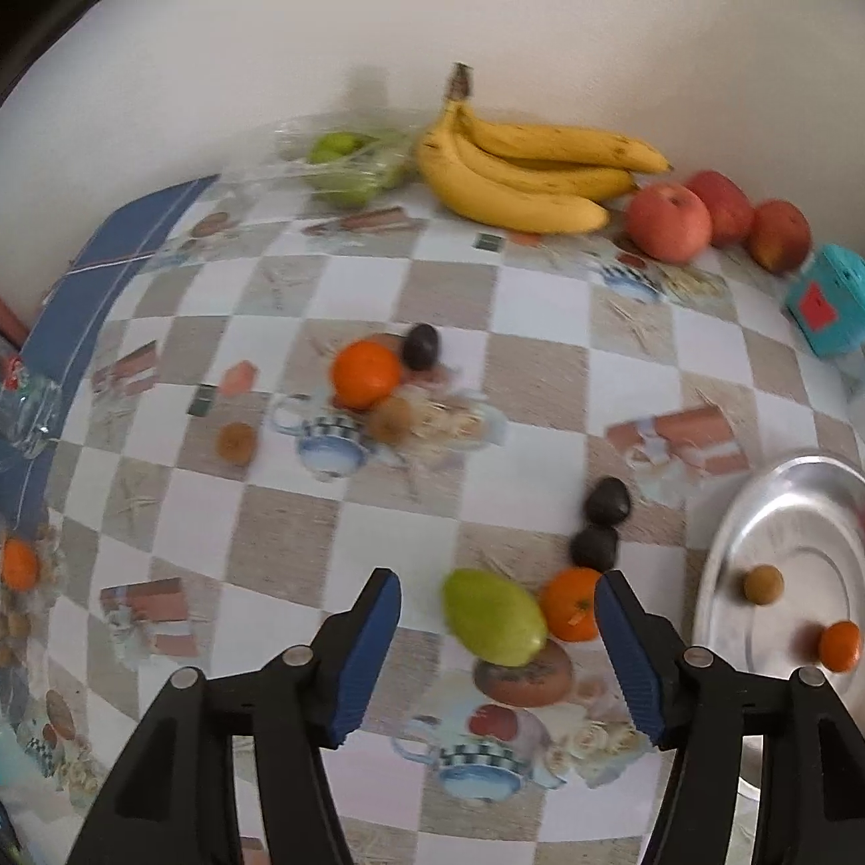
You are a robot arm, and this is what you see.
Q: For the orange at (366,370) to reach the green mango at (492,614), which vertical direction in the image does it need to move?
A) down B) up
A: A) down
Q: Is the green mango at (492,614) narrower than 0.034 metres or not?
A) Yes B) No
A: B) No
